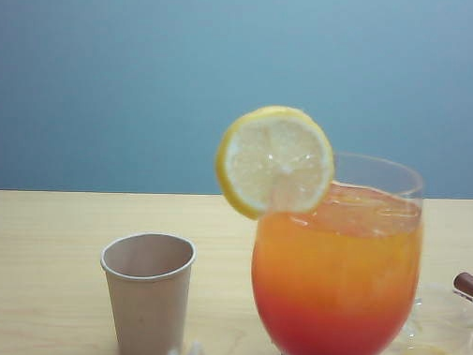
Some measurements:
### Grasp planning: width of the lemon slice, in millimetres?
53mm

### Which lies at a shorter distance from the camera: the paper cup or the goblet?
the goblet

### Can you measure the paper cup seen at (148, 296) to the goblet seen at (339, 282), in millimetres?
177mm

